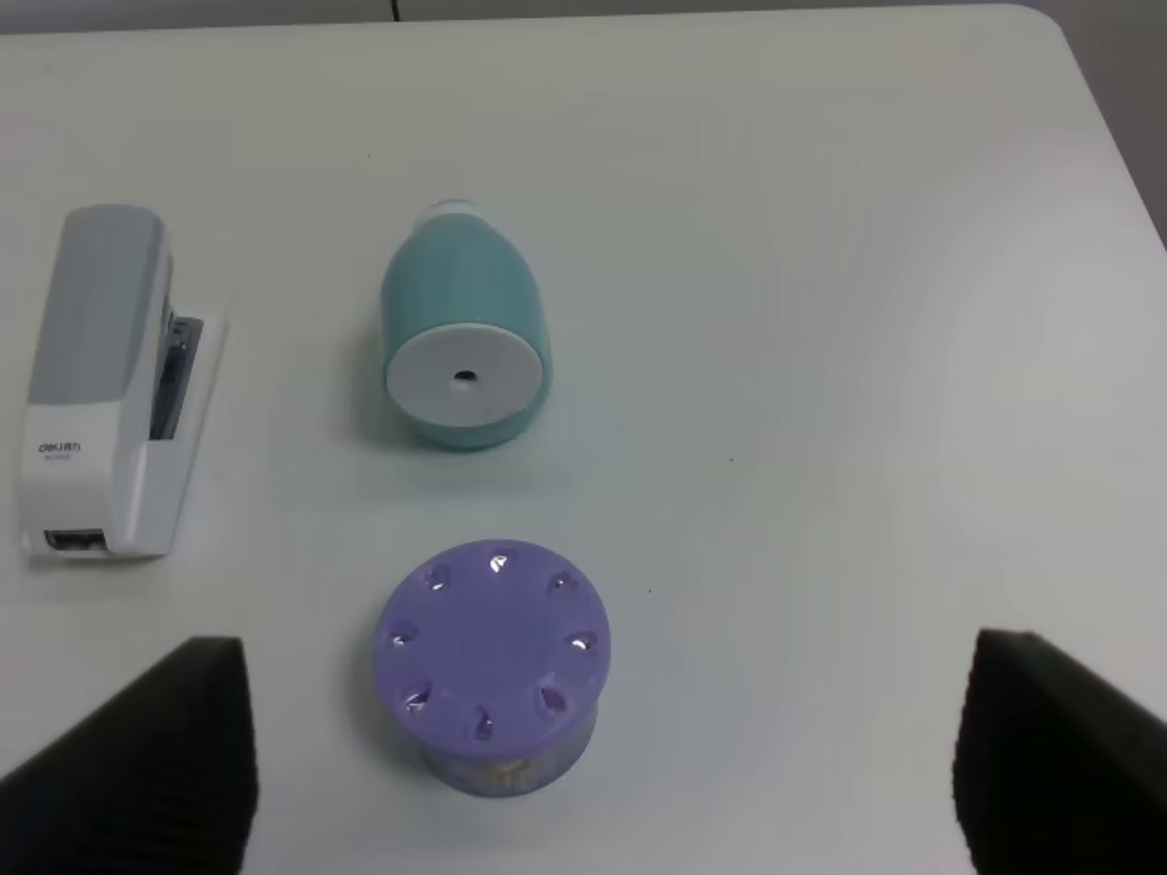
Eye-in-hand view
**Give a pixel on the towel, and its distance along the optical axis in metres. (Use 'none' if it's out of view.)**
none

